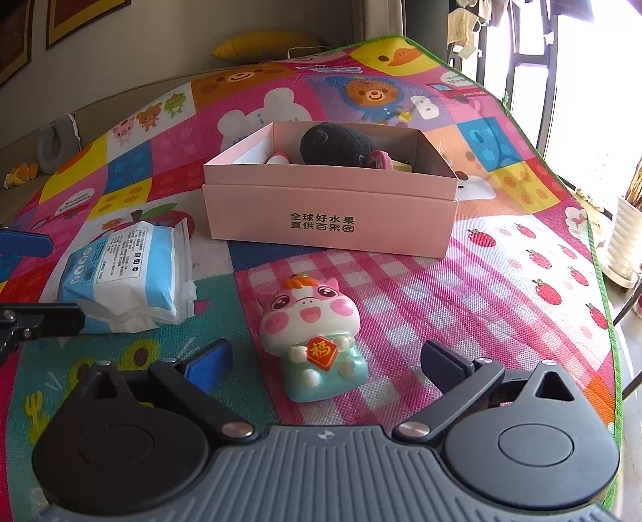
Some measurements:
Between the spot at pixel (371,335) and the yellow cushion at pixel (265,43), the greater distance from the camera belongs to the yellow cushion at pixel (265,43).
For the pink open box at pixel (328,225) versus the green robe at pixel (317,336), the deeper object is the pink open box.
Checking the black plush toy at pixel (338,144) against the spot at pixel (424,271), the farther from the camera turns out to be the black plush toy at pixel (338,144).
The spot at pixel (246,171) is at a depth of 0.206 metres.
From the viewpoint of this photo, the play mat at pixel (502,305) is 0.183 metres away.
